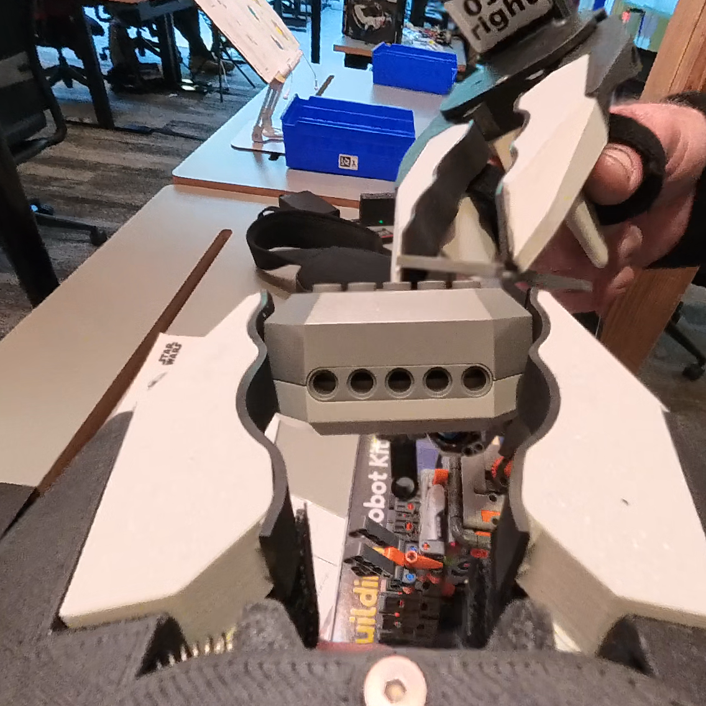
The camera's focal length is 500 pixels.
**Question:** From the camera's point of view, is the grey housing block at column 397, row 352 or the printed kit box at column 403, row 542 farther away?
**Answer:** The printed kit box.

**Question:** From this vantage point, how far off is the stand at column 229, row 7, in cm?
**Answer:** 101.8 cm.

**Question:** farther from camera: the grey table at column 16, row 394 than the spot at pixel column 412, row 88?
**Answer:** No.

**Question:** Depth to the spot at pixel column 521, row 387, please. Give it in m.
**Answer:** 0.105 m.

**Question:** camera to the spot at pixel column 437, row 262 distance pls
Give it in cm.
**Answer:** 14.1 cm.

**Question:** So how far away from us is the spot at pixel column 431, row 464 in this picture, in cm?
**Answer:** 36.8 cm.

